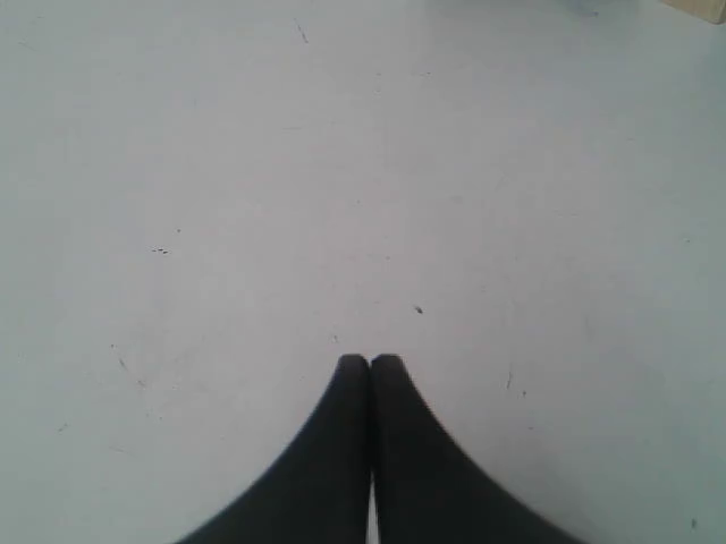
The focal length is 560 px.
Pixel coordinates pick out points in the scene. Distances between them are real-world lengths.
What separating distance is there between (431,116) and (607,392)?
18.6cm

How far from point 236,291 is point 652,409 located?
7.12 inches

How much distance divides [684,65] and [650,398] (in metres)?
0.221

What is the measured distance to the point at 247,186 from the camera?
31.2 cm

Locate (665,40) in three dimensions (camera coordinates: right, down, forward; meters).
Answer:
(0.191, -0.130, 0.355)

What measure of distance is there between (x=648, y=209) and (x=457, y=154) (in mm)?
98

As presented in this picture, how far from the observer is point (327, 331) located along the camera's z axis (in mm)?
242

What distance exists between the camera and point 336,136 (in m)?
0.332

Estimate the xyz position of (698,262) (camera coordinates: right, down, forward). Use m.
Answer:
(0.144, 0.007, 0.241)

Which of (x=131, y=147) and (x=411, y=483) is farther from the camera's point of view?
(x=131, y=147)

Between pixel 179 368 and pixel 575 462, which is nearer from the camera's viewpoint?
pixel 575 462

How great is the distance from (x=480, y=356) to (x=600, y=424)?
0.162 feet

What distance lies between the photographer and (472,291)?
0.247 meters

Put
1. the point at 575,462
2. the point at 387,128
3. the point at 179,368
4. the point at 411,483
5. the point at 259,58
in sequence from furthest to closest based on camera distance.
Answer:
1. the point at 259,58
2. the point at 387,128
3. the point at 179,368
4. the point at 575,462
5. the point at 411,483

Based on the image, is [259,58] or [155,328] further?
[259,58]

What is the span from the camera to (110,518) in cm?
21.0

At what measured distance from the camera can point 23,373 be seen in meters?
0.253

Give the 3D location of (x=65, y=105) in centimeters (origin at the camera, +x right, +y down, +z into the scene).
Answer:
(-20.8, -9.9, 39.6)

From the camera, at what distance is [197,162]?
33.2 centimetres

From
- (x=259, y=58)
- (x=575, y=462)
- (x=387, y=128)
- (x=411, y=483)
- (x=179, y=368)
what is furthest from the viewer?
(x=259, y=58)

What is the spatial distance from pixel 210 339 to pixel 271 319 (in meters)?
0.029

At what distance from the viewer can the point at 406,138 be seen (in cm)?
32.2

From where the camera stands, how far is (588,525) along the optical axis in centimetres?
18.8
